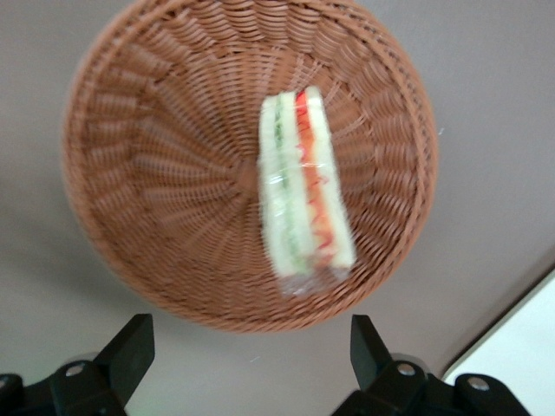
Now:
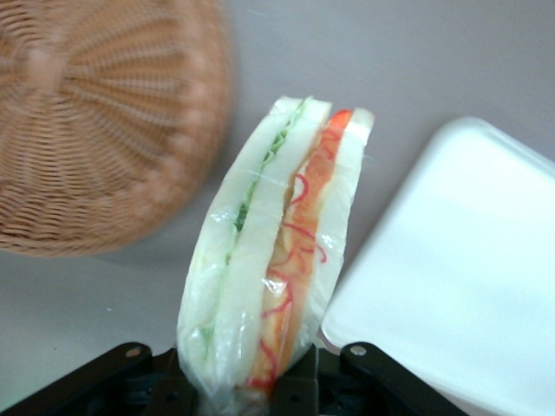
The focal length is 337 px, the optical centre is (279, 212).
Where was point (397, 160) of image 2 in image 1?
[541, 253]
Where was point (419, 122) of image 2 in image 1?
out of view
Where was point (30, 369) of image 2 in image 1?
[178, 400]
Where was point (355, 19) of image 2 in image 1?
[530, 138]
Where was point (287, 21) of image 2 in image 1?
[467, 138]
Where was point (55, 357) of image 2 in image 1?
[200, 392]
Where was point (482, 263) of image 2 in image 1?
out of view
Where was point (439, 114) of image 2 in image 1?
out of view
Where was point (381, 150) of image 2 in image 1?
[529, 244]
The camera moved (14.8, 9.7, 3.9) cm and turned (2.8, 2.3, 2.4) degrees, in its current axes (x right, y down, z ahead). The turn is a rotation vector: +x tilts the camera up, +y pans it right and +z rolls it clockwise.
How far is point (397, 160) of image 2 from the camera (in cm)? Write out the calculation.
Same point in image 1: (541, 253)
Lens distortion: small
Corrected for the turn = (541, 253) rotated by (-2.8, -2.3, -2.4) degrees = (523, 258)
Parallax in x = 523 - 397 = 126 px
Pixels from centre = 523 - 279 = 244 px
Depth = (focal length × move right - pixels from centre × move ahead) / parallax = (337 × 14.8 - 244 × 3.9) / 126 = (4987.6 - 951.6) / 126 = 4036 / 126 = 32.0 cm
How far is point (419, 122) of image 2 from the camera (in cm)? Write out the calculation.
Same point in image 1: out of view, so can't triangulate
Estimated depth ≈ 30.2 cm
